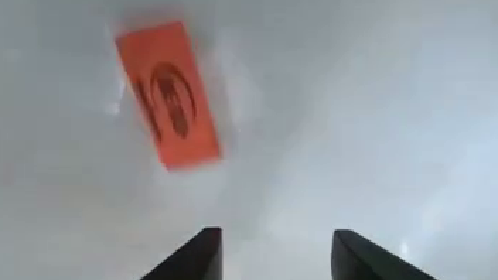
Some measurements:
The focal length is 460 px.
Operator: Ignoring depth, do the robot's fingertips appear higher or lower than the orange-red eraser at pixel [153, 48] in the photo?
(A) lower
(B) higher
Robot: A
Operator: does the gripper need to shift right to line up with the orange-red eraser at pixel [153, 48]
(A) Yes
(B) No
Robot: B
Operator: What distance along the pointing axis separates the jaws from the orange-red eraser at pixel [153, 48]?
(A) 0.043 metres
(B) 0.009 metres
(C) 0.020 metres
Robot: A
